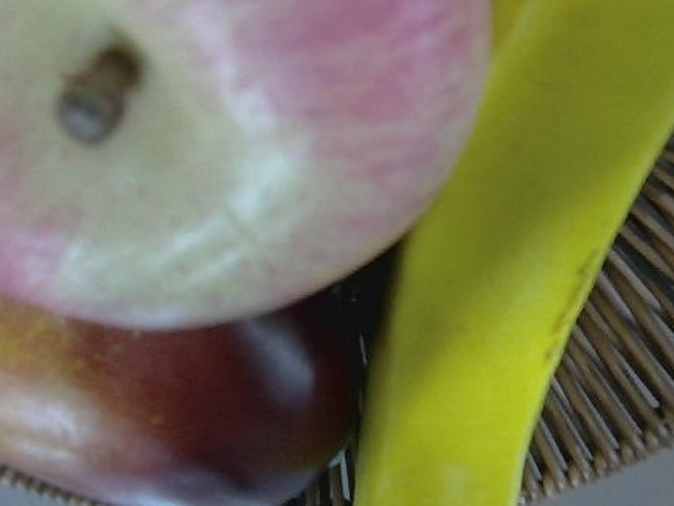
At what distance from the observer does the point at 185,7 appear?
0.065 meters

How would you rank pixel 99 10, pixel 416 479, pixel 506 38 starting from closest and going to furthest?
pixel 99 10
pixel 506 38
pixel 416 479

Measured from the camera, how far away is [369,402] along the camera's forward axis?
0.138m

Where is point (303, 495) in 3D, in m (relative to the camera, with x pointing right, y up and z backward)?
(-0.008, -0.056, -0.173)

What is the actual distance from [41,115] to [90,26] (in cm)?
1.2

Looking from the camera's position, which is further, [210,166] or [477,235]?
[477,235]

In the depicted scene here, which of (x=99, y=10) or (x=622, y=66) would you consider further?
(x=622, y=66)

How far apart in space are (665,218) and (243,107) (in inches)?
4.40

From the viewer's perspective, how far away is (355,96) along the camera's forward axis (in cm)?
7.2

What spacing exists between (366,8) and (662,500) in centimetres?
23.7

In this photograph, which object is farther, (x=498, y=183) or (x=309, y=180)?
(x=498, y=183)

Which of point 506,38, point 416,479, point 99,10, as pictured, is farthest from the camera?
point 416,479

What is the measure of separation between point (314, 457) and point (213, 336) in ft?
0.131

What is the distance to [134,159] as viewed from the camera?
77mm

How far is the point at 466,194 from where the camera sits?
104 millimetres

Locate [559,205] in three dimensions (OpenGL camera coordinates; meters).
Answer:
(0.033, 0.007, -0.105)

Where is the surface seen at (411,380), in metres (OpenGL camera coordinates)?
(0.013, -0.022, -0.125)

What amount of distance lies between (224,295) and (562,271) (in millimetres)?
55

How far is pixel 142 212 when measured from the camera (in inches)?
3.18

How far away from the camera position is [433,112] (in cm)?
7.8

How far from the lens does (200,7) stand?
0.214ft

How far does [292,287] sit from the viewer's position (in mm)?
89

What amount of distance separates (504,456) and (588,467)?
0.144 feet
